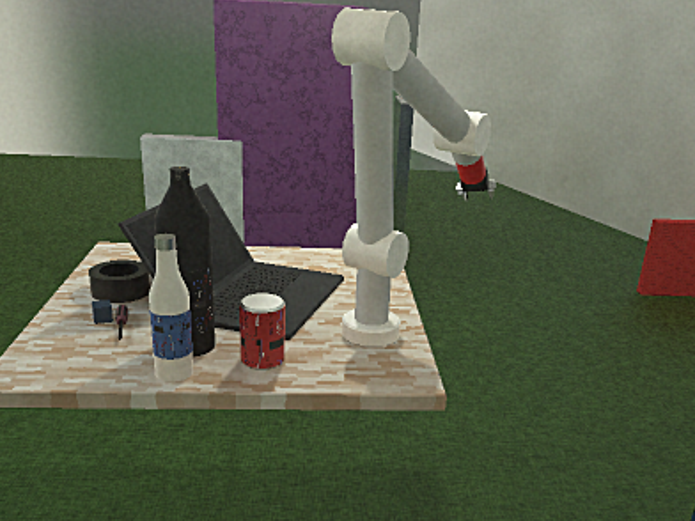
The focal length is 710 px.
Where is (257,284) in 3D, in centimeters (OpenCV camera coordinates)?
(-18.7, 5.1, 148.1)

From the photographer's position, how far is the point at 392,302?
57.31 inches

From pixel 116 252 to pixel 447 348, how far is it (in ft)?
5.104

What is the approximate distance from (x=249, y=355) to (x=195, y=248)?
0.192m

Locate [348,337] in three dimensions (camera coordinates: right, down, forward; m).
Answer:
(0.001, 0.140, 1.268)

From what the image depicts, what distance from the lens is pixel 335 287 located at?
4.930 ft

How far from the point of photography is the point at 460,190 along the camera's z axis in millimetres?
1594

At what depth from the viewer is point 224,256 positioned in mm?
1522

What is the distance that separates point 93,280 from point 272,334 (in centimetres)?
45.5

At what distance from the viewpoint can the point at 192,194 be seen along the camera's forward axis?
113.4cm

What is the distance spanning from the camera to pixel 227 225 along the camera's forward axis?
1583 mm

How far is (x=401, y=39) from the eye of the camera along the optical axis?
3.519 feet

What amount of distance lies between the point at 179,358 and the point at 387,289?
1.237 feet

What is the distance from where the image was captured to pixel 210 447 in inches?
84.30

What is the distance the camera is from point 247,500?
1913 millimetres

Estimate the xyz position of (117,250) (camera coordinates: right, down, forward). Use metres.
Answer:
(-0.535, -0.021, 1.672)
